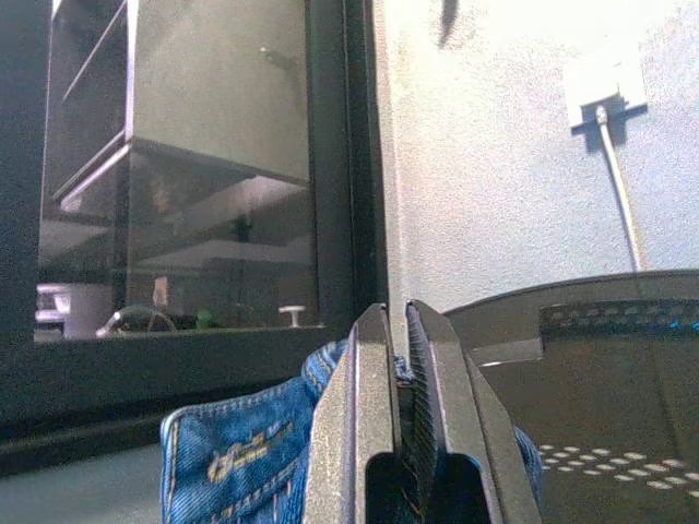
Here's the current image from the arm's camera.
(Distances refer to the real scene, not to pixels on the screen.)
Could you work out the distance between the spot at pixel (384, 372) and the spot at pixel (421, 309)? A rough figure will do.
About 24 mm, straight-line.
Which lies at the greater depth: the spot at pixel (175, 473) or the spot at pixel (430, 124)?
The spot at pixel (430, 124).
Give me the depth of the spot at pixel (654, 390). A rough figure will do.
It's about 315 mm away.
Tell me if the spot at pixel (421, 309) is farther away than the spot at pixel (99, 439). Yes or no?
No
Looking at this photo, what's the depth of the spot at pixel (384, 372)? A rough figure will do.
The camera is 79 mm from the spot at pixel (384, 372).
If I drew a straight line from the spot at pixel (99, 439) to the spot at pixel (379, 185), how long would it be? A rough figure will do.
Roughly 478 mm in a straight line.
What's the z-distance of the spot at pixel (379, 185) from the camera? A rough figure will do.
Estimated at 678 mm.
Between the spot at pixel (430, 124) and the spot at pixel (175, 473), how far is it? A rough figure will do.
They're about 611 mm apart.
